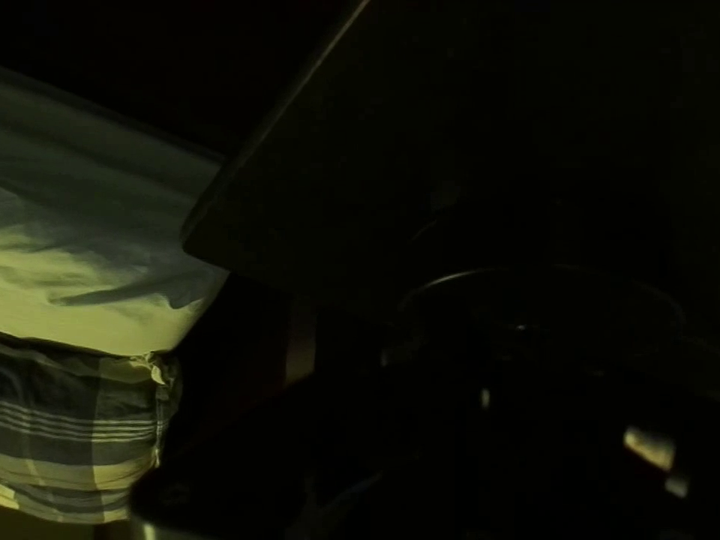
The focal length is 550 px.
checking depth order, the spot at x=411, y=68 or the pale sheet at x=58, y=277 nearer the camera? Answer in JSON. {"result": "spot at x=411, y=68"}
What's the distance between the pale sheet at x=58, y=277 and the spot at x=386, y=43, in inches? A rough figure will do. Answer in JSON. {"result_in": 16}
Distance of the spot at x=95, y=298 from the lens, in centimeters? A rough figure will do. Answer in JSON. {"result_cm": 47}
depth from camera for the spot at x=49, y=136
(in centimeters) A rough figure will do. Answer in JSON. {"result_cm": 45}
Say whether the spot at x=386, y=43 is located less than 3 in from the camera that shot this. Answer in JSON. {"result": false}
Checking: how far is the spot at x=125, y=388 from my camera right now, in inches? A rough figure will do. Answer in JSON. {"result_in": 27}
